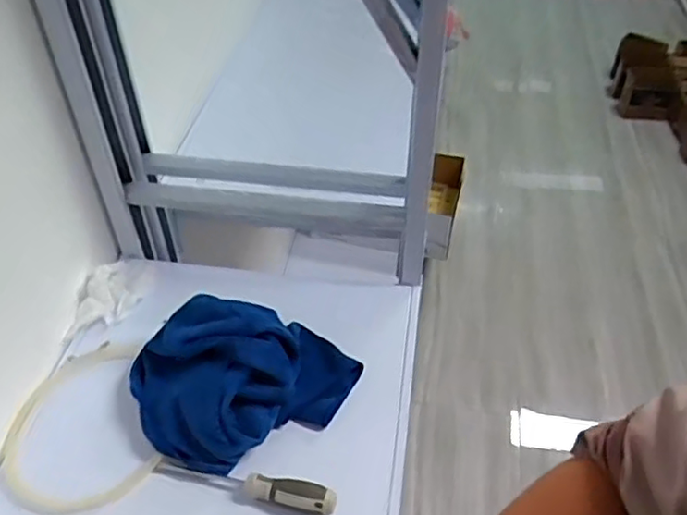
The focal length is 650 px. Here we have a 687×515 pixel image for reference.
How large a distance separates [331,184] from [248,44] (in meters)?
0.248

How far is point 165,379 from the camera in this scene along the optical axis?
0.691m

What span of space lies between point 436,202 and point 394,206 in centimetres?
158.2

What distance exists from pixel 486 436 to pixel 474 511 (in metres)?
0.267

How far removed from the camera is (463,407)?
1.845 meters

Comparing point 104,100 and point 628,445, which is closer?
point 628,445

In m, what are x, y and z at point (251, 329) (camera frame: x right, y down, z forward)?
(-0.095, 0.075, 0.674)

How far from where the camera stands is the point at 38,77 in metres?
0.681

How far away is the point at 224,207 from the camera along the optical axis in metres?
0.869

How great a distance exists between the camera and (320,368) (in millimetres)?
714

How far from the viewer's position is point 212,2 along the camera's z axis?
0.874 meters

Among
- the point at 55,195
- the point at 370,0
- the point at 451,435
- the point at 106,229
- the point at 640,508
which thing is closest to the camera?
the point at 640,508

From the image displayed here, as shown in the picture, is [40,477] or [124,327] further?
[124,327]

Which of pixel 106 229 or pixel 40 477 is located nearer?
pixel 40 477

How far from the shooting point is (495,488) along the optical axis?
1.976 meters

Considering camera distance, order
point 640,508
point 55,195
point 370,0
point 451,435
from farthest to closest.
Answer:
point 451,435, point 55,195, point 370,0, point 640,508

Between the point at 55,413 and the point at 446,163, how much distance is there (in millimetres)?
1720

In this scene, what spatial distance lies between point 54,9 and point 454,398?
1.474 metres

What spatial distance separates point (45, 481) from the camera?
2.132ft

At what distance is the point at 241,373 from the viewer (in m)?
0.670

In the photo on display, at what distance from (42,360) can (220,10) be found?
501mm

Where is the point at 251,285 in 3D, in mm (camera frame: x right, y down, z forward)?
(-124, 38, 879)

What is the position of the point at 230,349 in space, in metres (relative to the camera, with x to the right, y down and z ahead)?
(-0.116, 0.095, 0.666)
